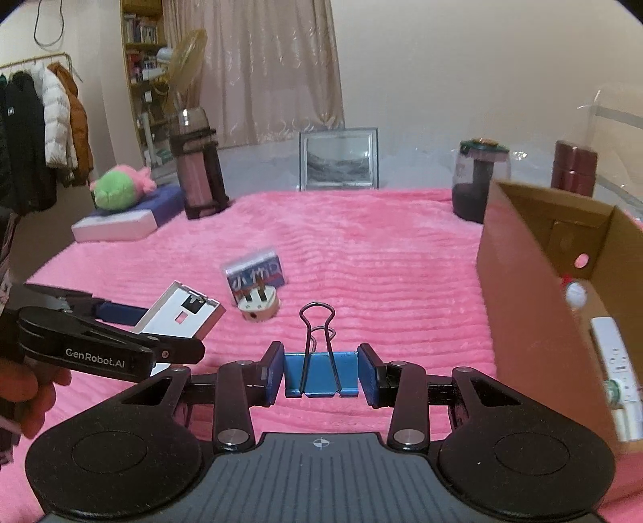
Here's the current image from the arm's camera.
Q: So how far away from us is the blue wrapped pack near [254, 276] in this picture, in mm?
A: 392 millimeters.
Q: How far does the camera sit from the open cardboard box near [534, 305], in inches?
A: 6.8 inches.
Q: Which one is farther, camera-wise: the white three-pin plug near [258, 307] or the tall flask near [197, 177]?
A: The tall flask.
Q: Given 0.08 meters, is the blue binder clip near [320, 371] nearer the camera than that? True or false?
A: False.
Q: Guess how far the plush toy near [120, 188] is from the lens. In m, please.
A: 0.681 meters.
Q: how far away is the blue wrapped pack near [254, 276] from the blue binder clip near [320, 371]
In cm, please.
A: 27.0 centimeters.
